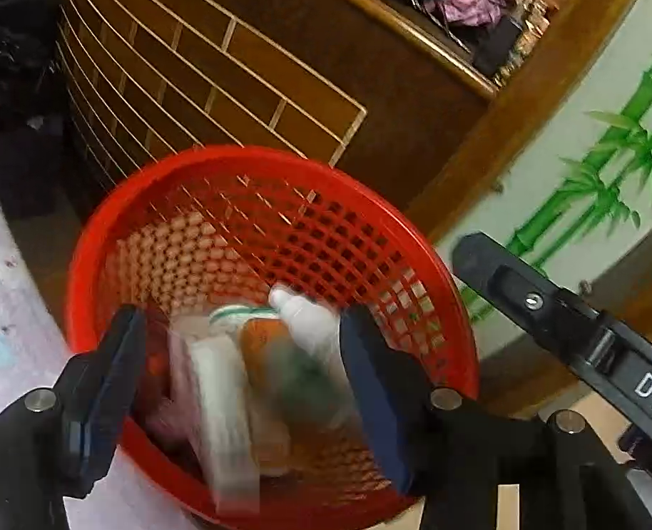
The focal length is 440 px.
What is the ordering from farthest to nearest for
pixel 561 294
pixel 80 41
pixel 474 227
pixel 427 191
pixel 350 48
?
pixel 80 41
pixel 474 227
pixel 427 191
pixel 350 48
pixel 561 294

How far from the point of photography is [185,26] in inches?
20.61

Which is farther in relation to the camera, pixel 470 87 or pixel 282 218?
pixel 470 87

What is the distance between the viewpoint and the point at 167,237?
23.2 centimetres

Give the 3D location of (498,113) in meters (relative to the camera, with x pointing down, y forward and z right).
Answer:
(-0.139, 0.386, 0.173)

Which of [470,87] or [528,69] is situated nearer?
[528,69]

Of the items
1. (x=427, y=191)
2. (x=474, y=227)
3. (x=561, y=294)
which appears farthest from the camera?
(x=474, y=227)

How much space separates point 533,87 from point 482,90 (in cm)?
5.3

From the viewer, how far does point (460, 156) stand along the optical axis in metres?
0.43

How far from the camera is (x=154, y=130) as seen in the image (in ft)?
2.21

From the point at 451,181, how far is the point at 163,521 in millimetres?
406

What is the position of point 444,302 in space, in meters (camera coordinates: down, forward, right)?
(0.023, 0.258, 0.071)

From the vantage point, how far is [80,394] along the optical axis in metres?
0.07

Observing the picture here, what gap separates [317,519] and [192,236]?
17.3cm

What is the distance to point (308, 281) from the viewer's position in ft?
1.02

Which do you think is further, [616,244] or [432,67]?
[616,244]

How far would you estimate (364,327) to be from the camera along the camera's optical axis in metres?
0.11

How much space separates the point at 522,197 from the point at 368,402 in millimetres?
528

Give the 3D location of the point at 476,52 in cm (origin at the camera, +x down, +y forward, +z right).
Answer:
(-19.9, 37.9, 15.7)

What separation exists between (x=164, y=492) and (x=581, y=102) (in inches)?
21.61

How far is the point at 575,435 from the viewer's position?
7.4 cm

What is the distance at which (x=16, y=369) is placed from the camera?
0.498 feet

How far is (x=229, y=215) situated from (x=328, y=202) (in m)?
0.06
